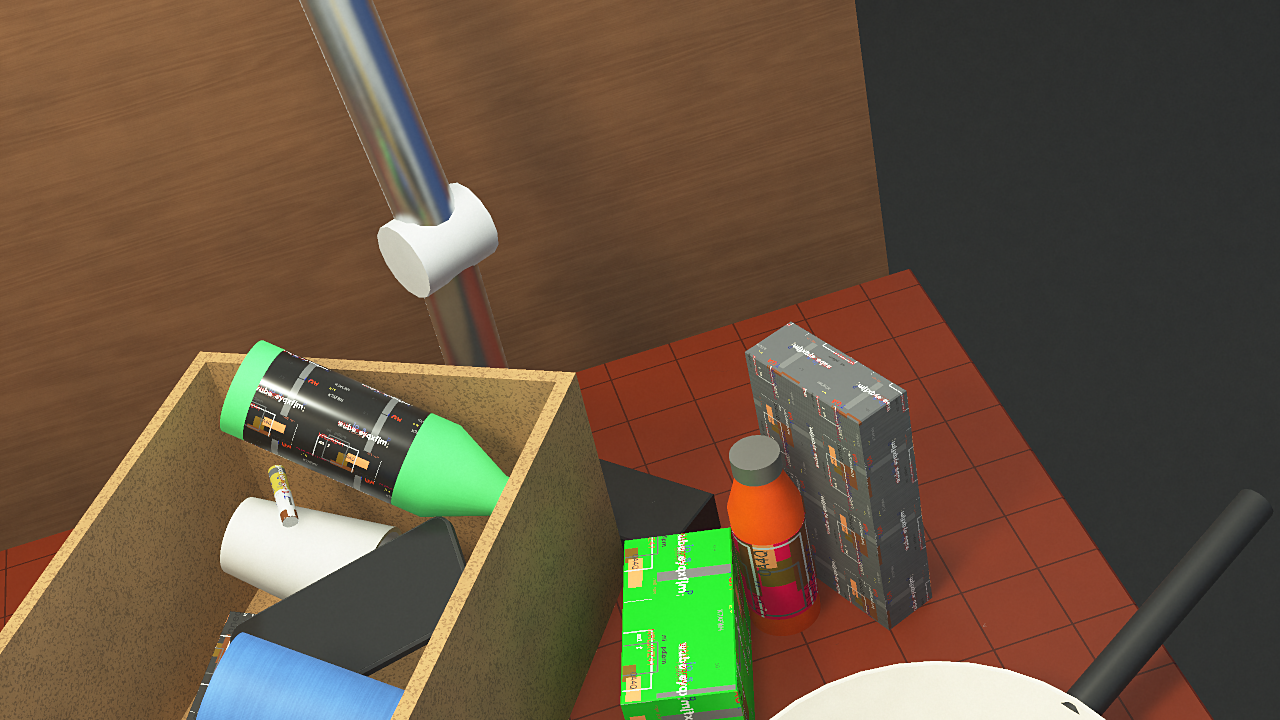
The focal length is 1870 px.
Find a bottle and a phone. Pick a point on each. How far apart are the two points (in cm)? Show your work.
Bottle: pixel (771, 539), depth: about 110.1 cm
Phone: pixel (370, 603), depth: about 109.8 cm
Offset in the image plane: about 23.9 cm
Depth offset = 110.1 - 109.8 = 0.3 cm
Distance = sqrt(offset in the image plane^2 + depth offset^2) = sqrt(23.9^2 + 0.3^2) = 23.9 cm
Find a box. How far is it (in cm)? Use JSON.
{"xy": [846, 469], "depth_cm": 107.5}
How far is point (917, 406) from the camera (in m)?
1.293
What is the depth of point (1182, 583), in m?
1.044
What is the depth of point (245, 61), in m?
1.284
